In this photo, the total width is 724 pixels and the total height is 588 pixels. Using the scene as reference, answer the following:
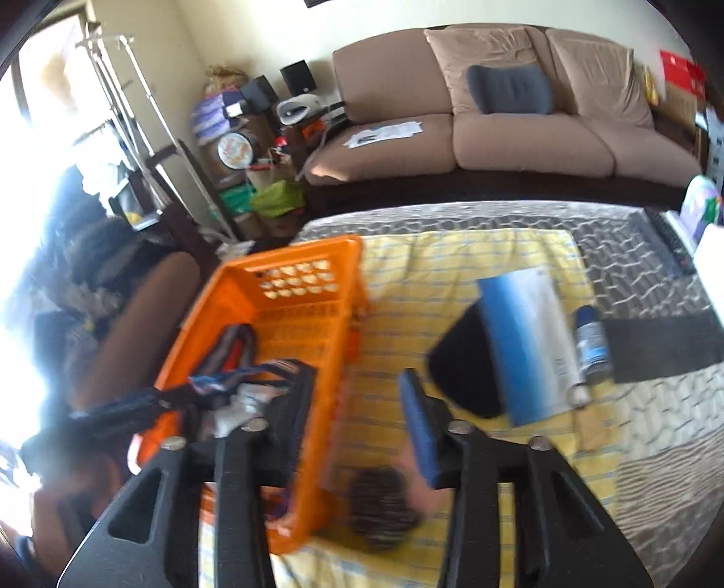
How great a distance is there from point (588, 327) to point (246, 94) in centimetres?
188.2

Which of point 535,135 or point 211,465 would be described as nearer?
point 211,465

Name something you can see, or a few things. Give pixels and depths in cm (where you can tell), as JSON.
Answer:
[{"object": "blue-white booklet", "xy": [525, 339], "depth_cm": 25.2}, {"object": "brown sofa", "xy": [498, 135], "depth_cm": 76.1}, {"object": "black pouch", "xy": [466, 362], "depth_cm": 27.9}, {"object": "yellow checked cloth", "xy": [453, 271], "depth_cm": 38.8}, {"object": "small blue spray bottle", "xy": [593, 343], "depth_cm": 21.4}, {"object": "black remote", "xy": [674, 244]}]

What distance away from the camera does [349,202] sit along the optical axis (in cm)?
114.5

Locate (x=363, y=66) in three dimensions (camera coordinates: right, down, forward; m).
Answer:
(0.044, -1.255, 1.102)

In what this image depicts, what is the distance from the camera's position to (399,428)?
26.5 centimetres

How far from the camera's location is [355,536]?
0.638ft

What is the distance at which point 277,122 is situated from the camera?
1.468 metres

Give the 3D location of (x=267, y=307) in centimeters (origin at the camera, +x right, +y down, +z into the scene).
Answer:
(-14.2, 1.2, 43.5)

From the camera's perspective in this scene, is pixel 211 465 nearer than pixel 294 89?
Yes

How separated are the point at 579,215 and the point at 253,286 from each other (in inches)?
23.66

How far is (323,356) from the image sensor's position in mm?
333

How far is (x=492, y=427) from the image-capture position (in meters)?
0.232

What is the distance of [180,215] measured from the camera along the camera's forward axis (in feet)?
2.566

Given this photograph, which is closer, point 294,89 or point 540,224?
point 540,224

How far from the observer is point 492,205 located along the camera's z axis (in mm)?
475

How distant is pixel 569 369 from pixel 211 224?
1.685 metres

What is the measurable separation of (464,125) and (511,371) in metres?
1.025
